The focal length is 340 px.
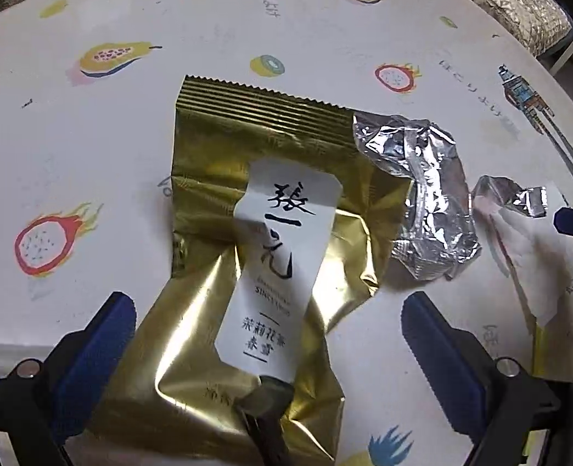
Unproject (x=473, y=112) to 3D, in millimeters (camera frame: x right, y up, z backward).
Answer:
(172, 106, -262)

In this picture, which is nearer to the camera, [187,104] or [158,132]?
[187,104]

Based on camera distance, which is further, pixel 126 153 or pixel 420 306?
pixel 126 153

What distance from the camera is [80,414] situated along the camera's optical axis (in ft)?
0.209

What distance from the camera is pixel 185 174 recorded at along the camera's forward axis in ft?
0.477

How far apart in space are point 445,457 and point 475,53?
398 millimetres

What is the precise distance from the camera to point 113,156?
176 mm

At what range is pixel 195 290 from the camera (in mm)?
135

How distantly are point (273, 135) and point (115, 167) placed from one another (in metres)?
0.103

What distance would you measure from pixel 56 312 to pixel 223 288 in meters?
0.090

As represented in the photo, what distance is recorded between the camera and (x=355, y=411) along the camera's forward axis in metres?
0.152

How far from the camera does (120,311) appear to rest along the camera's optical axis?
0.095 meters

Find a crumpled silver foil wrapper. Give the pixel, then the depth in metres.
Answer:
(426, 194), 0.186 metres

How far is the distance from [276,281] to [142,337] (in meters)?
0.058

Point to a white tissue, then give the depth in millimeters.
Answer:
[537, 260], 214 millimeters

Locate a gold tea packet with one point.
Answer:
(267, 250)

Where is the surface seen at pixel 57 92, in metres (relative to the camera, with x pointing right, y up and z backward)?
(-0.162, 0.097, -0.184)

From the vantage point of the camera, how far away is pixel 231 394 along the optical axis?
0.121m

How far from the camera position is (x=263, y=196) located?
140mm
